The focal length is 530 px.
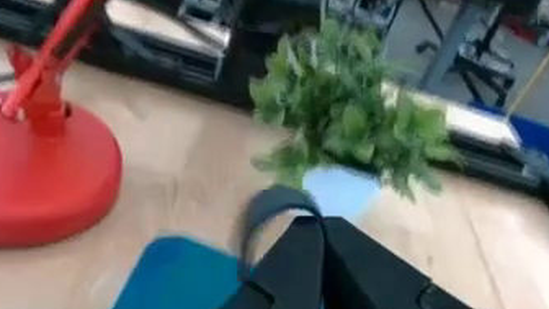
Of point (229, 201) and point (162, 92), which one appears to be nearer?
point (229, 201)

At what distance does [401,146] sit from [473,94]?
9.649ft

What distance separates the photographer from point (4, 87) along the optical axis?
0.41m

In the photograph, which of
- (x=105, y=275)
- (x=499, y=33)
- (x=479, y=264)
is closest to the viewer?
(x=105, y=275)

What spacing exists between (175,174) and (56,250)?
12.4cm

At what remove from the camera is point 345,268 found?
0.08 metres

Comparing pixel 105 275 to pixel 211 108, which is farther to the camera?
pixel 211 108

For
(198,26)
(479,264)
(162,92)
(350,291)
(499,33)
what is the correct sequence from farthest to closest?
1. (499,33)
2. (198,26)
3. (162,92)
4. (479,264)
5. (350,291)

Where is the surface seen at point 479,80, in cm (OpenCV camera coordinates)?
(124.1, -44.6, 321.8)

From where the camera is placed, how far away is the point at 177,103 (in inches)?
20.67

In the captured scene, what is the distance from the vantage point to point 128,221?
0.38 m

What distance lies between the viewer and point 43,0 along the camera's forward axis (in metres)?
0.56

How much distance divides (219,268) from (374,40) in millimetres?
201

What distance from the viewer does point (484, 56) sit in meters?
3.35

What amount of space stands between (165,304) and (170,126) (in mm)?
213

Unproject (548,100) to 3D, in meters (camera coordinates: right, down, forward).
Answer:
(1.697, -0.335, 3.292)

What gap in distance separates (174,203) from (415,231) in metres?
0.22

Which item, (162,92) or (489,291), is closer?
(489,291)

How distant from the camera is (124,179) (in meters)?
0.41

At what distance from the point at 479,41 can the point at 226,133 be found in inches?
126.56

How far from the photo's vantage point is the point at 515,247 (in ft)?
1.69

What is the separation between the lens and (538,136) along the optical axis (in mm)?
2526

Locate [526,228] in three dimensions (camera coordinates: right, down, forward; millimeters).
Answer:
(261, 76, 550)
